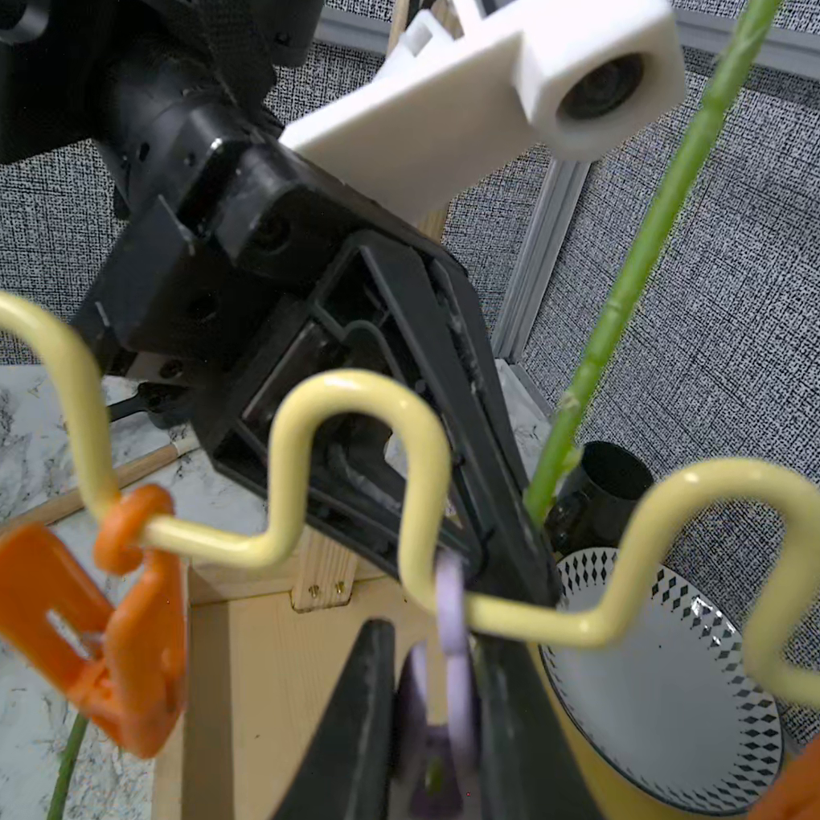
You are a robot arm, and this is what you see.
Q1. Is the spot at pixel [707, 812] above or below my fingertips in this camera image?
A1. The spot at pixel [707, 812] appears below the fingertips in the camera image.

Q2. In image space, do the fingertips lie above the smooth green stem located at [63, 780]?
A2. Yes.

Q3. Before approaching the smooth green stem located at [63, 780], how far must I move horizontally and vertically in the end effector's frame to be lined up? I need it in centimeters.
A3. Aligning the claw with the smooth green stem located at [63, 780] in the end effector's frame takes 23.3 centimeters to the left and 28.8 centimeters down.

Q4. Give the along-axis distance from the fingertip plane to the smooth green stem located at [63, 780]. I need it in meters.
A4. That'd be 0.124 meters.

